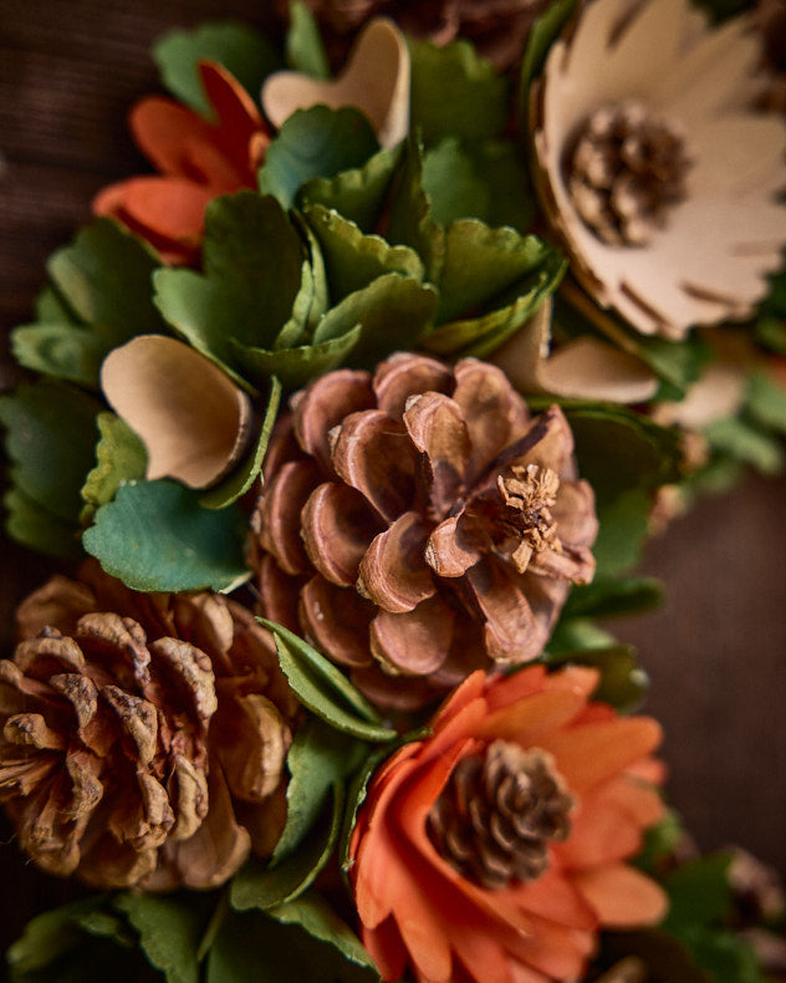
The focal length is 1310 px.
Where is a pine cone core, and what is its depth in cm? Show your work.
Pixel: (501, 814)
Endpoints: (460, 872), (546, 752)
Apparent span = sqrt((546 - 460)**2 + (872 - 752)**2) = 148 px
Physical span ~ 2.7 cm
Distance = focal length * physical span / apparent span = 1310 * 2.7 / 148 = 23.9 cm
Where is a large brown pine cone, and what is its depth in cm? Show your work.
Pixel: (420, 524)
Endpoints: (338, 372), (493, 666)
Apparent span = sqrt((493 - 338)**2 + (666 - 372)**2) = 332 px
Physical span ~ 5.5 cm
Distance = focal length * physical span / apparent span = 1310 * 5.5 / 332 = 21.7 cm
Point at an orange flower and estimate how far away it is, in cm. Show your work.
Pixel: (188, 163)
Endpoints: (141, 235), (240, 86)
Apparent span = sqrt((240 - 141)**2 + (235 - 86)**2) = 179 px
Physical span ~ 3.4 cm
Distance = focal length * physical span / apparent span = 1310 * 3.4 / 179 = 24.9 cm
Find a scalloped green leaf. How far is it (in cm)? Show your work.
Pixel: (236, 279)
Endpoints: (198, 350), (276, 202)
Apparent span = sqrt((276 - 198)**2 + (350 - 202)**2) = 167 px
Physical span ~ 2.9 cm
Distance = focal length * physical span / apparent span = 1310 * 2.9 / 167 = 22.7 cm
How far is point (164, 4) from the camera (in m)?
0.269
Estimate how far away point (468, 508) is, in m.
0.217
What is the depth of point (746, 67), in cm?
26.8
